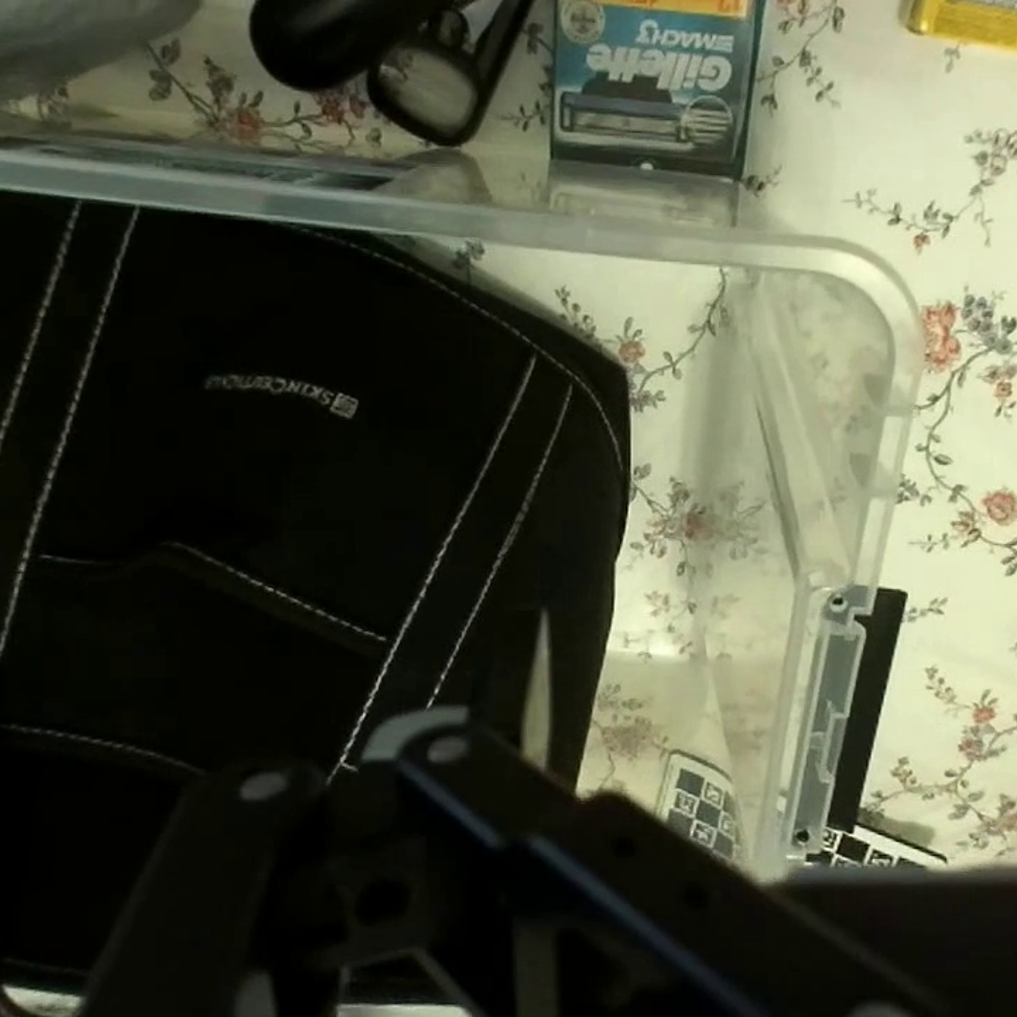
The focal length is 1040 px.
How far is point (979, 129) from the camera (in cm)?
51.4
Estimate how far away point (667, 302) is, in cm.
58.7
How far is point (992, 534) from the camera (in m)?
0.616
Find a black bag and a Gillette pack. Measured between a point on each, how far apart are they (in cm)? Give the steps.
Black bag: at (222, 465), depth: about 45.7 cm
Gillette pack: at (650, 82), depth: about 49.2 cm
Gap across the image: about 26.4 cm
Depth gap = 49.2 - 45.7 = 3.5 cm
Distance = sqrt(gap across the image^2 + depth gap^2) = sqrt(26.4^2 + 3.5^2) = 26.6 cm
